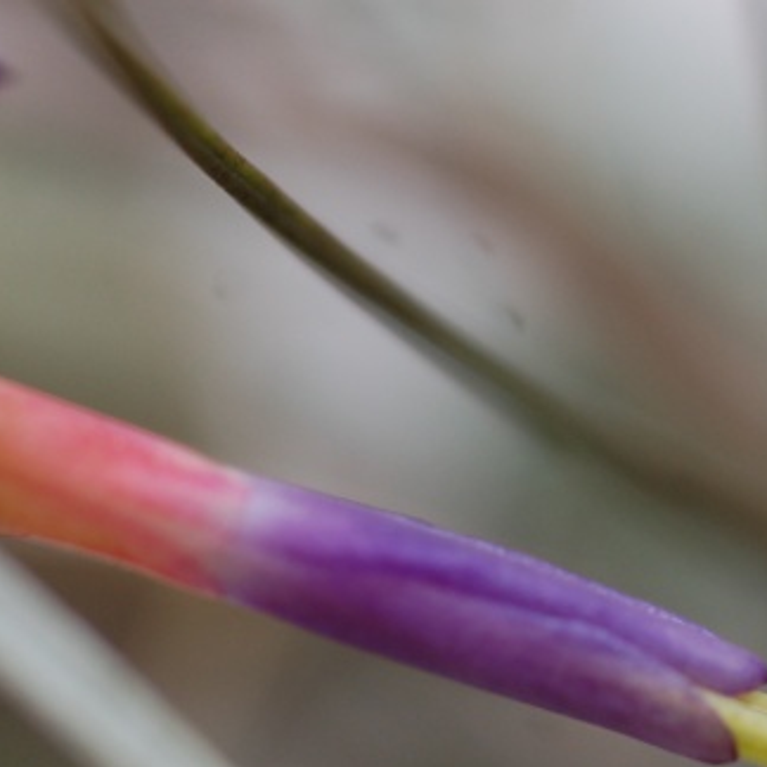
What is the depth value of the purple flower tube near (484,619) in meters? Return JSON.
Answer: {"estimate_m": 0.107}
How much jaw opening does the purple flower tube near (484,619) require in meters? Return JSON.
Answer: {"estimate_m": 0.005}
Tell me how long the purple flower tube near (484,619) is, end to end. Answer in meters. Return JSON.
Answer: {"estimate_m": 0.020}
